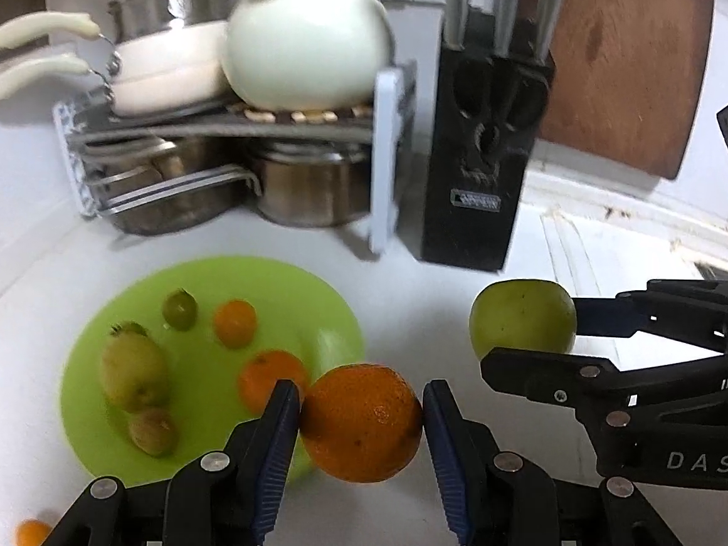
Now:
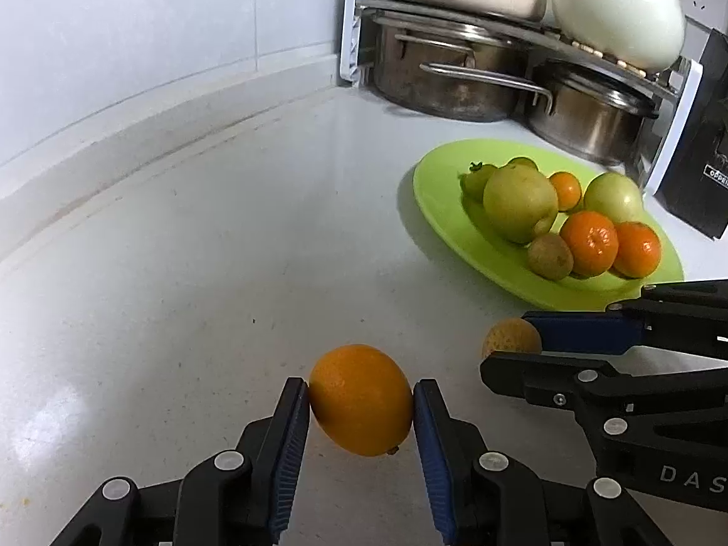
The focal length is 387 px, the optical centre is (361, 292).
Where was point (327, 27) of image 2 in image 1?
[60, 167]
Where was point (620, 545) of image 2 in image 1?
on the gripper
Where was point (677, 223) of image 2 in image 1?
[435, 275]
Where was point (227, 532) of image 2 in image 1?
on the gripper
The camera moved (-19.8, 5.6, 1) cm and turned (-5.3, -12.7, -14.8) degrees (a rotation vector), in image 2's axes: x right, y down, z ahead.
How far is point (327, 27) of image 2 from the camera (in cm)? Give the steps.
In image 1: (60, 167)
Lens distortion: too large to triangulate
Estimated depth ≈ 40.2 cm
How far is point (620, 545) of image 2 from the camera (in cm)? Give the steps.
In image 1: it moves with the camera, so can't triangulate
Estimated depth ≈ 4.5 cm
